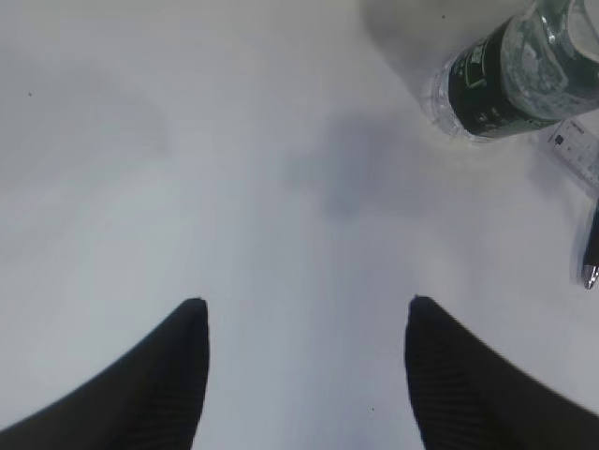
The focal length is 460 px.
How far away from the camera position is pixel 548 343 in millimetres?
309

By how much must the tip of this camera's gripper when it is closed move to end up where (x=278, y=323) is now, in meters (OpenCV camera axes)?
(-0.015, 0.037, 0.157)

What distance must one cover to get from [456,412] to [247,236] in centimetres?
19.7

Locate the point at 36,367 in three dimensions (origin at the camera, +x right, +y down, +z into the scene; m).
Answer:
(-0.144, 0.086, 0.255)

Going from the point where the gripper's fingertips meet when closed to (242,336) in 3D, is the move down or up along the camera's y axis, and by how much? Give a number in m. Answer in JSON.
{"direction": "down", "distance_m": 0.043}

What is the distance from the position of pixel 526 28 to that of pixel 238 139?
0.157m

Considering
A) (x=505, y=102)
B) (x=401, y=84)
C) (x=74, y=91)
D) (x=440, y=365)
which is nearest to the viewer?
(x=440, y=365)

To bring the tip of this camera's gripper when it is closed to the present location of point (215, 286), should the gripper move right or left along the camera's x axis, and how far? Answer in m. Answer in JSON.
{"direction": "left", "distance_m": 0.052}

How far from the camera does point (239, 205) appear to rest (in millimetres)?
274

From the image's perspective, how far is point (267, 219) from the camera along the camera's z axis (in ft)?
0.909

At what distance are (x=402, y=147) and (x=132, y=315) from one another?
7.52 inches

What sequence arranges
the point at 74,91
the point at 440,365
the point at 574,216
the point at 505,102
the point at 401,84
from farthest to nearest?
1. the point at 574,216
2. the point at 401,84
3. the point at 74,91
4. the point at 505,102
5. the point at 440,365

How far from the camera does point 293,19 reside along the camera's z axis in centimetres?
28.0

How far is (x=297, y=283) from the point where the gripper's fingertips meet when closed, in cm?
16.0

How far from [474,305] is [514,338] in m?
0.036

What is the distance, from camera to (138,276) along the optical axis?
0.264m

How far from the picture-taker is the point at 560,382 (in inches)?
12.24

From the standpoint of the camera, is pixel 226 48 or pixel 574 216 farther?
pixel 574 216

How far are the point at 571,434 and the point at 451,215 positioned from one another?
0.243 meters

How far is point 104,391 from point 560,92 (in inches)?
8.10

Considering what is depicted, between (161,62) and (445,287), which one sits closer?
(161,62)

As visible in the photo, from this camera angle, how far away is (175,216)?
0.879 feet

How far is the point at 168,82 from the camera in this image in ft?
0.877

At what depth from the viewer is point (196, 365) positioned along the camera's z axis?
0.106m

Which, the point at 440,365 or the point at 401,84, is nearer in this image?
the point at 440,365

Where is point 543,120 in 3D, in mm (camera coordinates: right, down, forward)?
(118, -43, 225)

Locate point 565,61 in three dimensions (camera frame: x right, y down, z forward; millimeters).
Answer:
(107, -60, 187)
